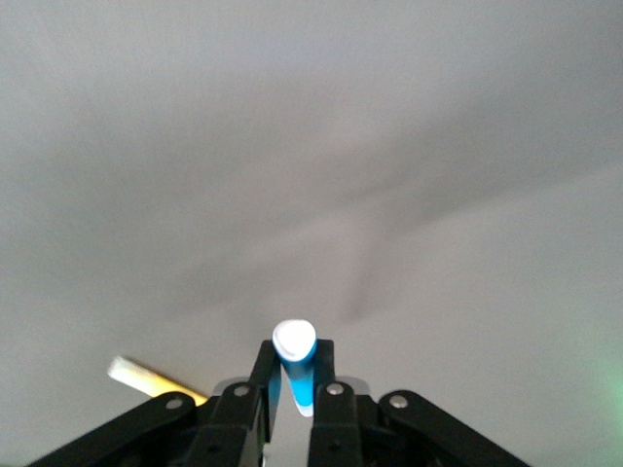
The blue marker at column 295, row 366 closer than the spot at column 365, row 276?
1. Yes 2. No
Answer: 1
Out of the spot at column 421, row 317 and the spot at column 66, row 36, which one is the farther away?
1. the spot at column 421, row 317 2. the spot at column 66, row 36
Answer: 1
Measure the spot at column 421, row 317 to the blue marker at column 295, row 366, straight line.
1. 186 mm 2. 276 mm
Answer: 1
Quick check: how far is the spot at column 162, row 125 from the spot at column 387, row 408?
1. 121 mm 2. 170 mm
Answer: 2
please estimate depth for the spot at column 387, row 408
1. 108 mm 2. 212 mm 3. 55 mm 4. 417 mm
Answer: 1
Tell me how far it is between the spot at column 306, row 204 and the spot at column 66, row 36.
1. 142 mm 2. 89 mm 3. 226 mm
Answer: 1
